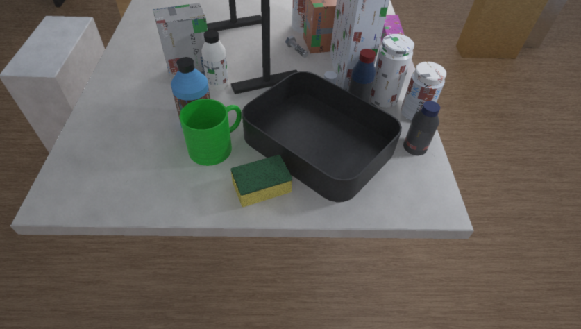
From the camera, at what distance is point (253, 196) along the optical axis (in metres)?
0.650

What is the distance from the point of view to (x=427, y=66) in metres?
0.758

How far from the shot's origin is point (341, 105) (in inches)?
31.98

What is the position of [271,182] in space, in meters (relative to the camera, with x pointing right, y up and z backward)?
(-0.033, -0.030, -0.650)

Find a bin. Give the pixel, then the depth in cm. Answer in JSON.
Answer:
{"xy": [321, 134], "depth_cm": 78.2}

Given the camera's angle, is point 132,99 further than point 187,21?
Yes

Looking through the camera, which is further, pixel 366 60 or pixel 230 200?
pixel 366 60

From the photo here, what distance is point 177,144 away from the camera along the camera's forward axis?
75.5 cm

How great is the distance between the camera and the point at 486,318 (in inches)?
58.46

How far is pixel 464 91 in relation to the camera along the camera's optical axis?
94.10 inches

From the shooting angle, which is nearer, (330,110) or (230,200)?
(230,200)

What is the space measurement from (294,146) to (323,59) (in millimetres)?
309

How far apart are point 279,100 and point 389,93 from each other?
9.19 inches

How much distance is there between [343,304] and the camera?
1501 mm

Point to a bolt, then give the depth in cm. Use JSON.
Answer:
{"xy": [296, 46], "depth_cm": 95.8}

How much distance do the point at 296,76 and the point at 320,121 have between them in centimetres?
11.1

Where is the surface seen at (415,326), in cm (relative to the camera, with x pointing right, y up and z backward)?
(47.3, -61.3, -145.6)

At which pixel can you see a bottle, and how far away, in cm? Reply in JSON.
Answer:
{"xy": [363, 75], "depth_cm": 75.3}

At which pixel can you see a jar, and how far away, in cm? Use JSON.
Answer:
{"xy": [423, 87], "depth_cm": 74.8}

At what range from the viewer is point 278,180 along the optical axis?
65.3 cm

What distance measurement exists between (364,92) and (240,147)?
0.901 ft
